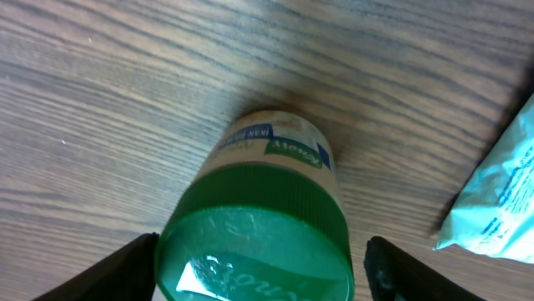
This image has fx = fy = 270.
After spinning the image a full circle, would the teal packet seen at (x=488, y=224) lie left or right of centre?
right
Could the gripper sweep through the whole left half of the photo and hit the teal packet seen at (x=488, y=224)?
no
